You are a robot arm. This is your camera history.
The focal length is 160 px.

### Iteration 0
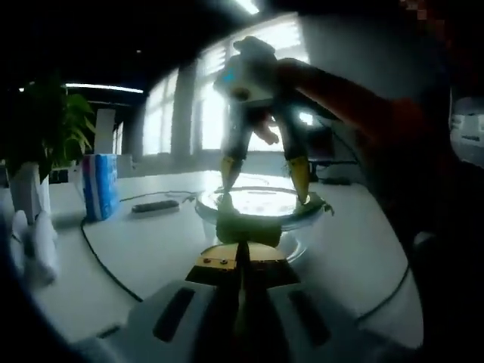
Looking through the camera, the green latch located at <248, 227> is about 13.1 cm away.
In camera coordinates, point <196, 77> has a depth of 227.8 cm.
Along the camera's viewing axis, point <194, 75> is 232.1 cm out.

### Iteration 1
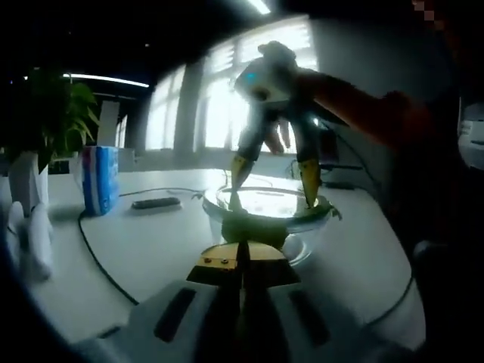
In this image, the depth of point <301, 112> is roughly 18.2 cm.
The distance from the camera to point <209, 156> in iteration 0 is 219.3 cm.

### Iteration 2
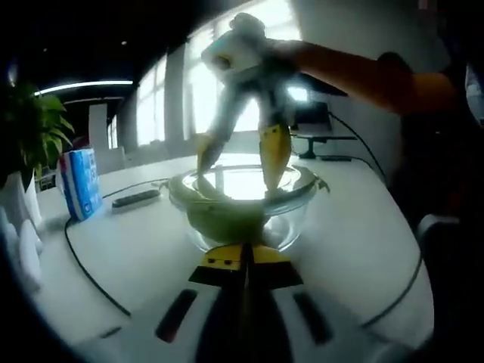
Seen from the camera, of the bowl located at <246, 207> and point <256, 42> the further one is point <256, 42>.
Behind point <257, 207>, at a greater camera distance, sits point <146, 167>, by 66.0 cm.
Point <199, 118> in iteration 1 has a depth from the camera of 233.4 cm.
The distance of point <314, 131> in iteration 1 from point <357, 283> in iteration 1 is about 18.9 cm.
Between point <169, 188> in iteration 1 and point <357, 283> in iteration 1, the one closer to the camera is point <357, 283> in iteration 1.
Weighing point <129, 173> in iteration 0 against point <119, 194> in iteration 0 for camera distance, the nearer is point <119, 194> in iteration 0.
